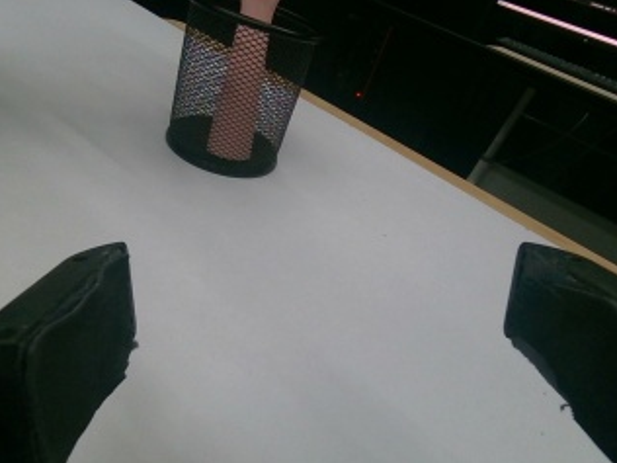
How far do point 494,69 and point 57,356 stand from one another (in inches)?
45.40

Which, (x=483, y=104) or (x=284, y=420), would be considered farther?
(x=483, y=104)

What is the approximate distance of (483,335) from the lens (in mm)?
240

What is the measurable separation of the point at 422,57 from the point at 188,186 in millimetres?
1636

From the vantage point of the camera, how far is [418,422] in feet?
0.576

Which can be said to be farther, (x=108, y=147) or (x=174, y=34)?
(x=174, y=34)

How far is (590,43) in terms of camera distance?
135.7 cm

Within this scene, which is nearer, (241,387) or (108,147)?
(241,387)

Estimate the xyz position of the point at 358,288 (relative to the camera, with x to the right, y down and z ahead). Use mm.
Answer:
(27, 31, 235)

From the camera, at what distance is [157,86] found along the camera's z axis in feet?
1.211

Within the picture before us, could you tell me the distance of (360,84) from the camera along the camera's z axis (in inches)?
73.16

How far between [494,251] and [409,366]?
0.563 feet

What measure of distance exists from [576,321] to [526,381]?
168mm

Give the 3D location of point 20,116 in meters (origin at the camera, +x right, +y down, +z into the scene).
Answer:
(-0.181, -0.073, 0.255)

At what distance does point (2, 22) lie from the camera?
0.367 metres

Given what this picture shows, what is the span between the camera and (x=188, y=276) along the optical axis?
0.646 feet

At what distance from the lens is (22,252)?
0.172m
